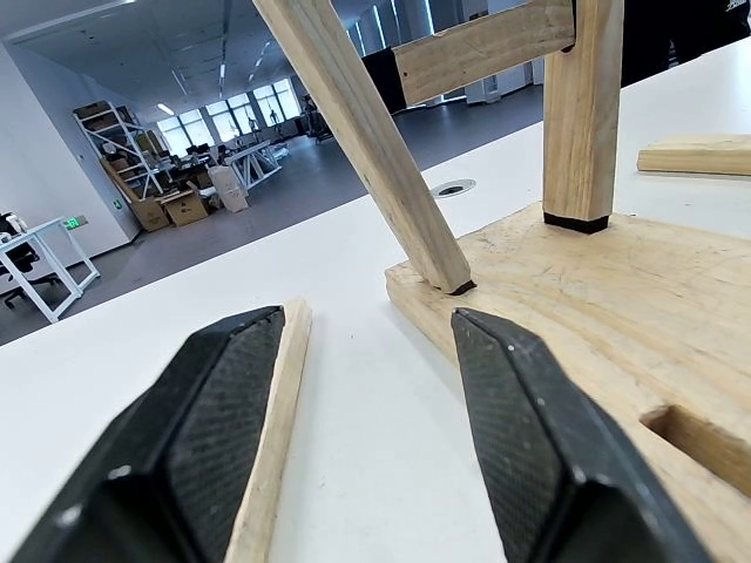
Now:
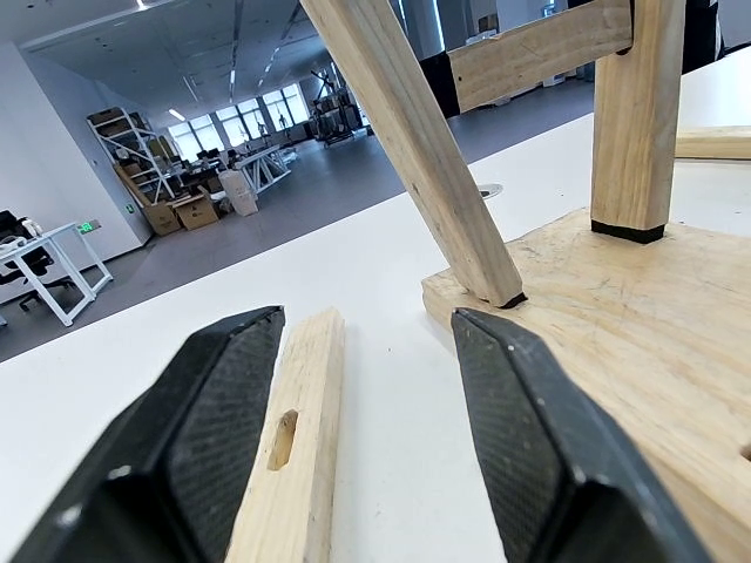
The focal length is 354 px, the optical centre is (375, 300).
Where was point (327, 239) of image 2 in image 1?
[306, 233]
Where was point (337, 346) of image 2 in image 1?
[301, 333]
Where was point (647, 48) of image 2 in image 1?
[587, 45]
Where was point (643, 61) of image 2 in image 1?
[584, 58]
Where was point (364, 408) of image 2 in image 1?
[322, 392]
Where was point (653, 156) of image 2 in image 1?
[594, 150]
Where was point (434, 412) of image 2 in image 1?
[387, 393]
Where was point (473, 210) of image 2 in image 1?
[420, 201]
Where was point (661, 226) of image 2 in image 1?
[604, 217]
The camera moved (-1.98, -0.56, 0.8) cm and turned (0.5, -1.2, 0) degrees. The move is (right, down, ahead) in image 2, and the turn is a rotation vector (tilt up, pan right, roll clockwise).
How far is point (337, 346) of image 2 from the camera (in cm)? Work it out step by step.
Same point in image 1: (301, 333)
Lens distortion: small
Corrected for the turn = (301, 333) rotated by (-0.5, 1.2, 0) degrees = (309, 336)
Parallax in x = 309 − 337 = -28 px
Pixels from centre = 309 − 375 = -66 px
Depth = (focal length × move right − pixels from centre × move ahead) / parallax = (354 × (-1.98) − (-66) × 0.8) / (-28) = (-700.92 − (-52.8)) / (-28) = -648.12 / (-28) = 23.1 cm
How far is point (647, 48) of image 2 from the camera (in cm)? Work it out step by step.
Same point in image 1: (587, 45)
Lens distortion: small
Corrected for the turn = (587, 45) rotated by (-0.5, 1.2, 0) degrees = (596, 46)
Parallax in x = 596 − 647 = -51 px
Pixels from centre = 596 − 375 = 221 px
Depth = (focal length × move right − pixels from centre × move ahead) / parallax = (354 × (-1.98) − 221 × 0.8) / (-51) = (-700.92 − 176.8) / (-51) = -877.72 / (-51) = 17.2 cm
